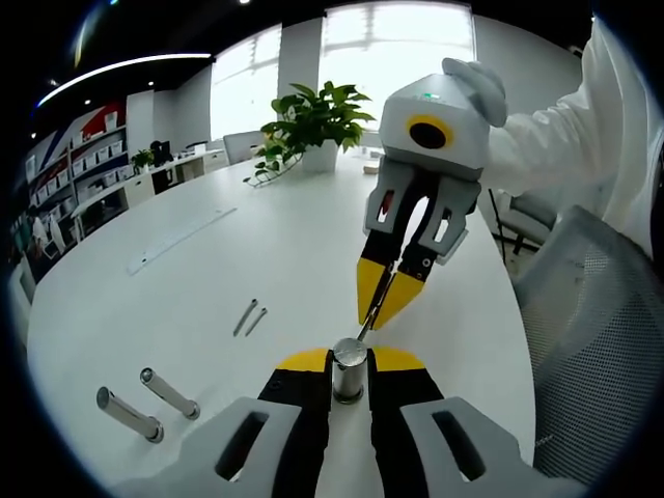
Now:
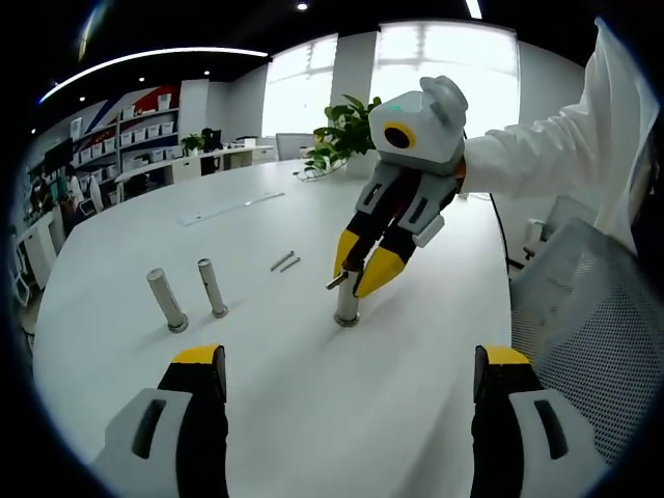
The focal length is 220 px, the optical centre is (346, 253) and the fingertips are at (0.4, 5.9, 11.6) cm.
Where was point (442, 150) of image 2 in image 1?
[479, 152]
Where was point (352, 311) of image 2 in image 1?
[354, 384]
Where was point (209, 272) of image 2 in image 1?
[159, 385]
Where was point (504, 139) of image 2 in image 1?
[515, 132]
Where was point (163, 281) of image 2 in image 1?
[113, 400]
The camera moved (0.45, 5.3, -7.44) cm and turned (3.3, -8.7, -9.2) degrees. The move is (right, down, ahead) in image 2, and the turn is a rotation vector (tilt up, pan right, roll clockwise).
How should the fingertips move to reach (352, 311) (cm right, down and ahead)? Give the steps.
Match in image 1: (354, 384)
Lens distortion: too large to triangulate
Depth by eye ≈ 20.3 cm
Right of the camera ≈ 0.6 cm
Down from the camera ≈ 5.5 cm
Offset = (right, down, depth) - fingertips = (0.6, 5.5, 20.3) - (0.4, 5.9, 11.6) = (0.2, -0.4, 8.7) cm
Would closing now pinch that exact spot? no
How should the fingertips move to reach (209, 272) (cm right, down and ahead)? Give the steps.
Match in image 1: (159, 385)
Lens distortion: too large to triangulate
Depth by eye ≈ 17.0 cm
Right of the camera ≈ -12.4 cm
Down from the camera ≈ 1.7 cm
Offset = (right, down, depth) - fingertips = (-12.4, 1.7, 17.0) - (0.4, 5.9, 11.6) = (-12.8, -4.2, 5.4) cm
Would closing now pinch that exact spot? no
